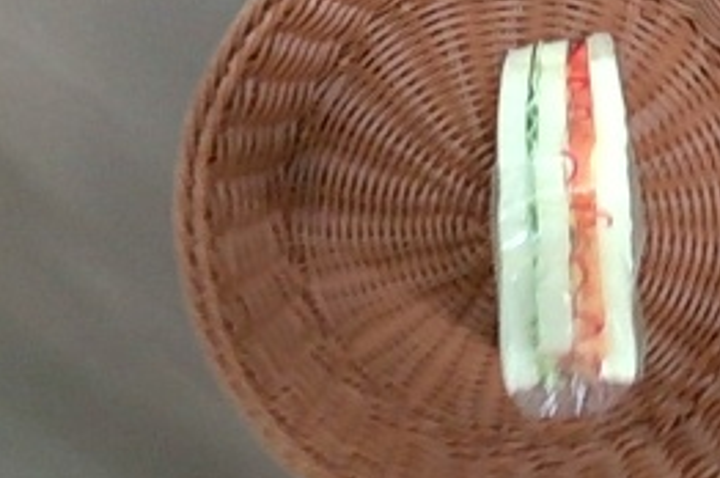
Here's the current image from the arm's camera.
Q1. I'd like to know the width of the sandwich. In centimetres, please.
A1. Roughly 5.2 centimeters.

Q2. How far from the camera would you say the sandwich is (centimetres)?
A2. Roughly 39.2 centimeters.

